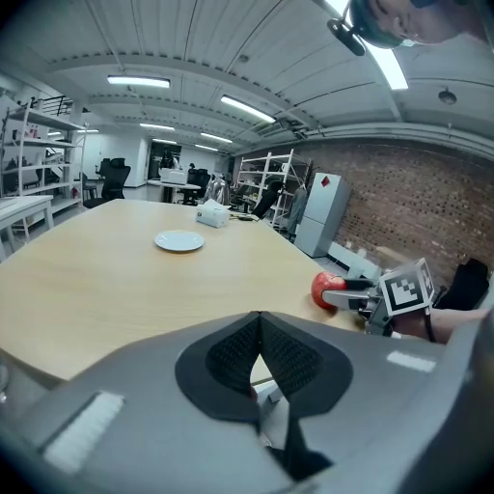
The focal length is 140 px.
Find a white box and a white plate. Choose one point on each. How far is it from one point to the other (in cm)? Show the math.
White box: at (211, 215), depth ≈ 61.8 cm
White plate: at (179, 242), depth ≈ 41.1 cm
Offset across the image ≈ 12.5 cm
Depth offset = 61.8 - 41.1 = 20.7 cm
Distance = √(offset across the image² + depth offset²) = √(12.5² + 20.7²) = 24.2 cm
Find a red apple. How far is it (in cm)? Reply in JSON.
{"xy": [323, 286], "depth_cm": 30.0}
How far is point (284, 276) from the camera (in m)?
0.394
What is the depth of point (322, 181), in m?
2.287
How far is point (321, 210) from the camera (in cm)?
234.9
